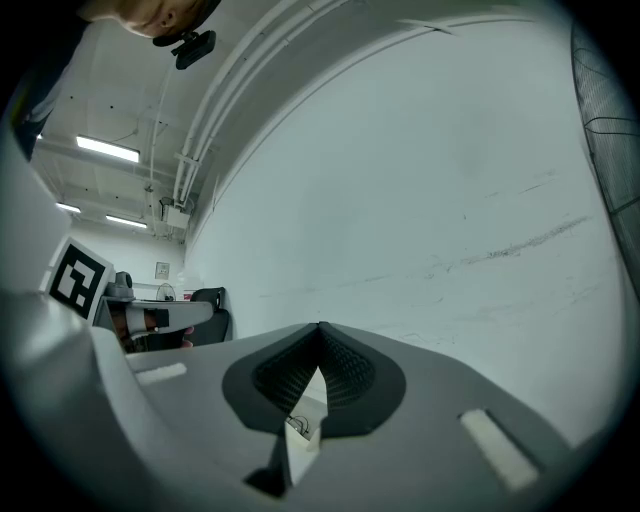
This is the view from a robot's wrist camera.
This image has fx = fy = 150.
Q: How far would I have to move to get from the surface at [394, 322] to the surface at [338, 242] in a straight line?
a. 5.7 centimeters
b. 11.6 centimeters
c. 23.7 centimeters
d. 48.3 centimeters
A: c
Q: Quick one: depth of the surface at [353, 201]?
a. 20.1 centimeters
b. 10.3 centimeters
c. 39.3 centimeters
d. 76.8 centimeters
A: c
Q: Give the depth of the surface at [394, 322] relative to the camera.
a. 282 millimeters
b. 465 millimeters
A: a
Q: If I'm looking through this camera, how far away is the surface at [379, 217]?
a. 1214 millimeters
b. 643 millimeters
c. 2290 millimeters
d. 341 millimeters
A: d
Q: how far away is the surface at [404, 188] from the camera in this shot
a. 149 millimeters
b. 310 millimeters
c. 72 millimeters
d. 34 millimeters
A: b
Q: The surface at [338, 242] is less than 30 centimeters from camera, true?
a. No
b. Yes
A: a
